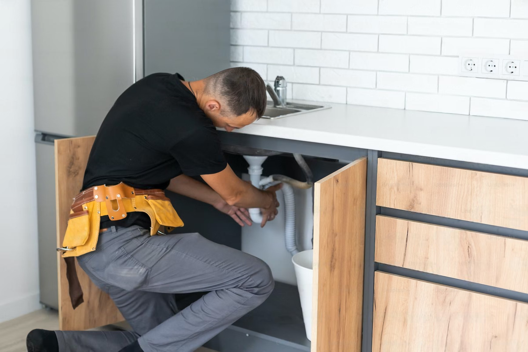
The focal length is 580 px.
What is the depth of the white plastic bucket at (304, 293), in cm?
216.6
